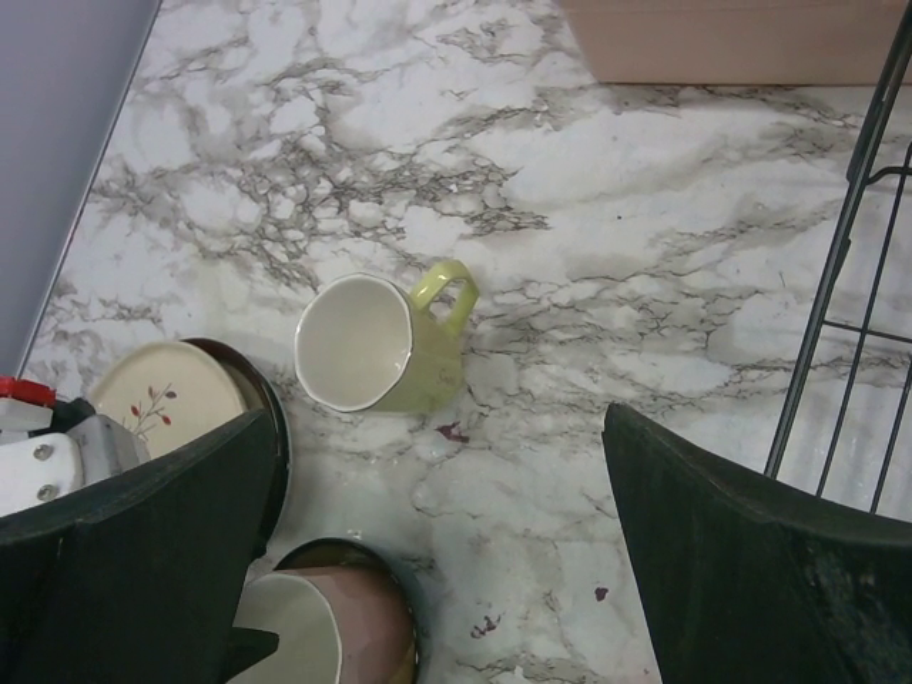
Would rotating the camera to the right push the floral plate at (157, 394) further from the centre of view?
yes
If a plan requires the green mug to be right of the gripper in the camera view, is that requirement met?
no
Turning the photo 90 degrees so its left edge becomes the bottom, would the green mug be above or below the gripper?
below
